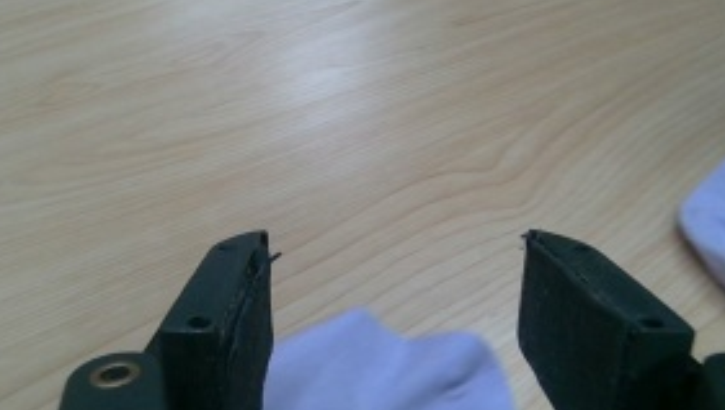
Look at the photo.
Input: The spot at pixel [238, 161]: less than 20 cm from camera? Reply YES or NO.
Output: NO
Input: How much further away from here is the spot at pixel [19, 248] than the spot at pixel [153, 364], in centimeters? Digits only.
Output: 15
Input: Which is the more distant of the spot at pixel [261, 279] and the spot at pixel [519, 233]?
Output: spot at pixel [519, 233]
